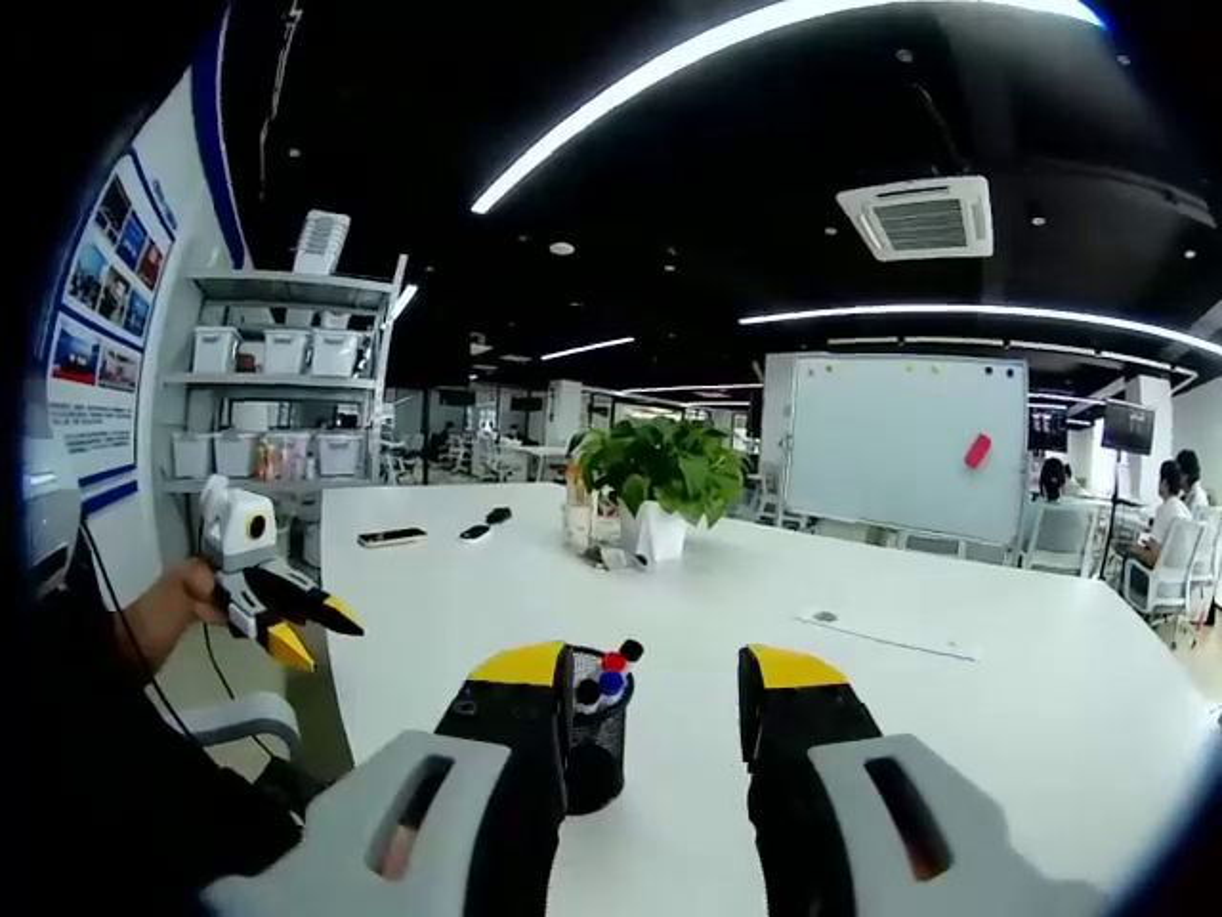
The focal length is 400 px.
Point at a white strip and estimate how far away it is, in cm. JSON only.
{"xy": [867, 310], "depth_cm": 345.5}
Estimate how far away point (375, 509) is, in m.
1.056
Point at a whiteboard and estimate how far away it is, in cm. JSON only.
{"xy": [884, 428], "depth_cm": 118.6}
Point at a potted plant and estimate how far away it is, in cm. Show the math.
Pixel: (673, 476)
Edges: (632, 421), (694, 525)
Size in the image = sqrt((694 - 632)**2 + (525 - 421)**2) = 121 px
Physical size ~ 23.7 cm
Depth = focal length * physical size / size in the image = 400 * 23.7 / 121 = 78.3 cm
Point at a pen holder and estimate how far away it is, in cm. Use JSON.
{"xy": [596, 755], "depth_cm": 20.3}
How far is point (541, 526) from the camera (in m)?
1.081
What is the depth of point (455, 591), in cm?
56.7
